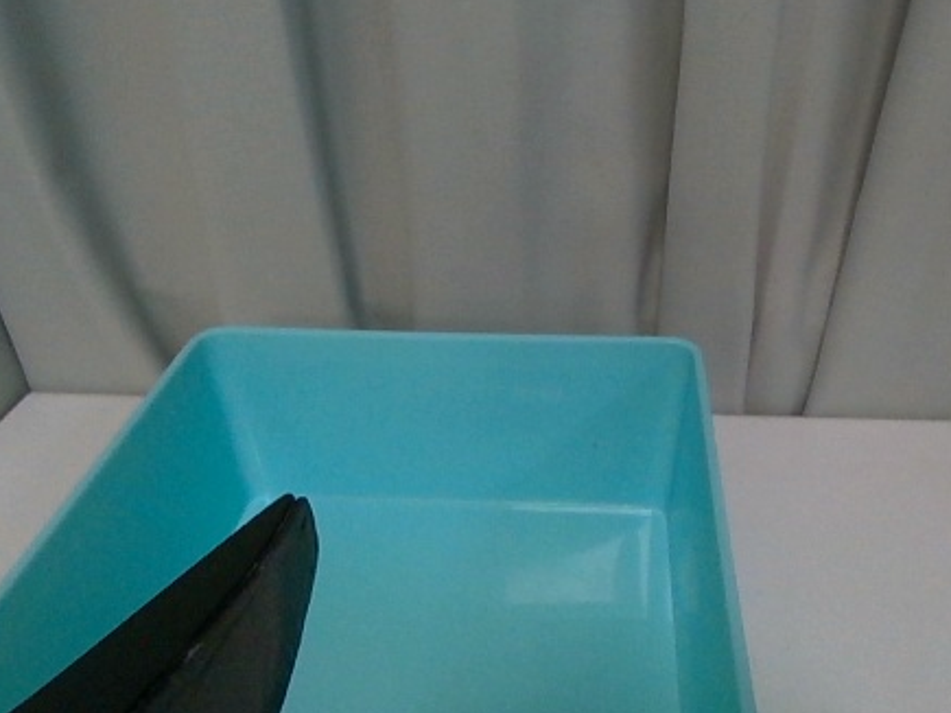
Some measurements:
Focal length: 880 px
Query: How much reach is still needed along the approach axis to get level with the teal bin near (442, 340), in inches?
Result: 10.7 in
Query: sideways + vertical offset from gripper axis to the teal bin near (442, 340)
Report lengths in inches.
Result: 2.7 in left, then 5.6 in down
